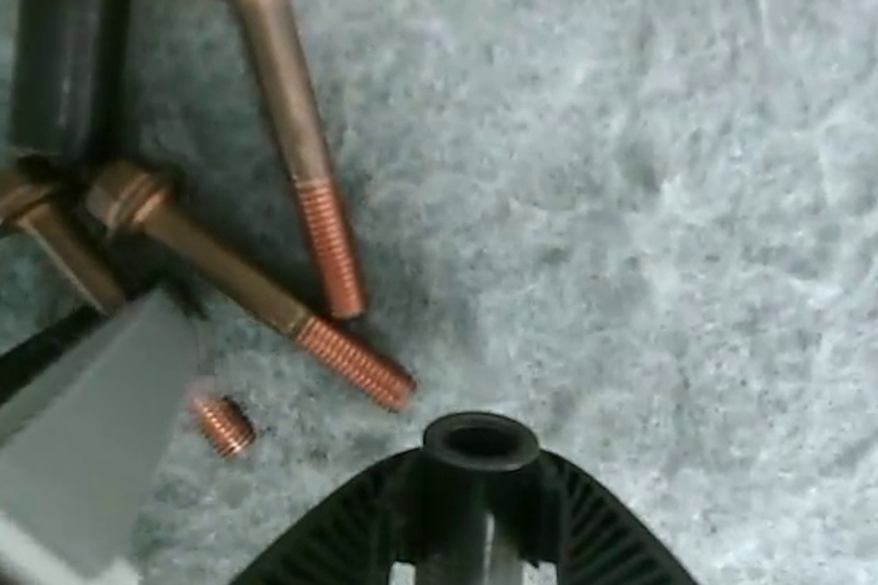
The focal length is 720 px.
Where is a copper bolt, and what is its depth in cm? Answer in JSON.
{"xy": [129, 197], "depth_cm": 14.1}
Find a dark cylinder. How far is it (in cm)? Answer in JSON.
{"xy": [72, 15], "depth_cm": 13.2}
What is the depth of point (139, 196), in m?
0.14
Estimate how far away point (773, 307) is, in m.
0.15
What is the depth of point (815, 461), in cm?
15.8
